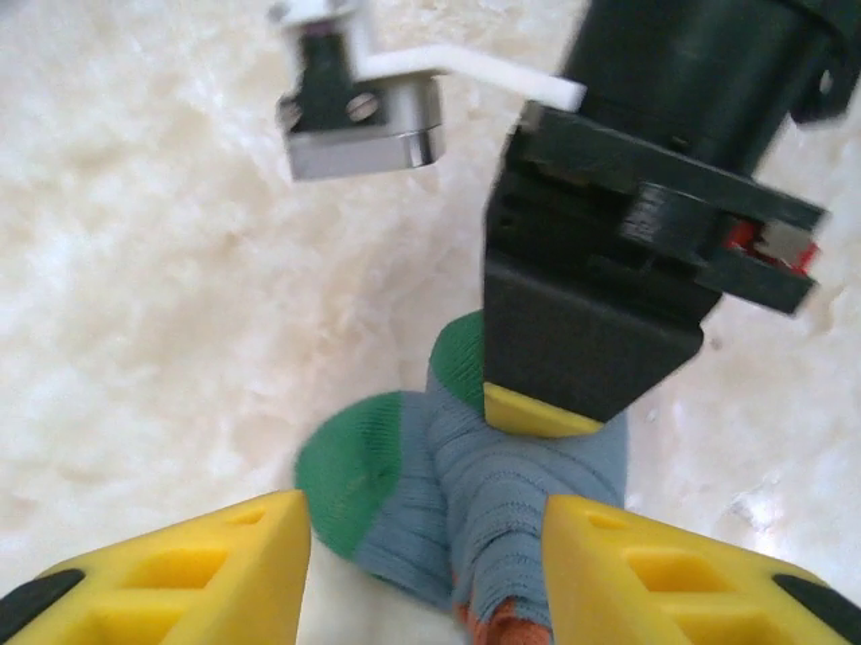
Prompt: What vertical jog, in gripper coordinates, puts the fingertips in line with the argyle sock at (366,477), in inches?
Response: down by 2.2 in

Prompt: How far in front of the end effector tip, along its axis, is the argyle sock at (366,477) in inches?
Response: 2.9 in

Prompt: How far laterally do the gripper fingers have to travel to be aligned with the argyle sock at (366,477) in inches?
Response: left by 0.8 in

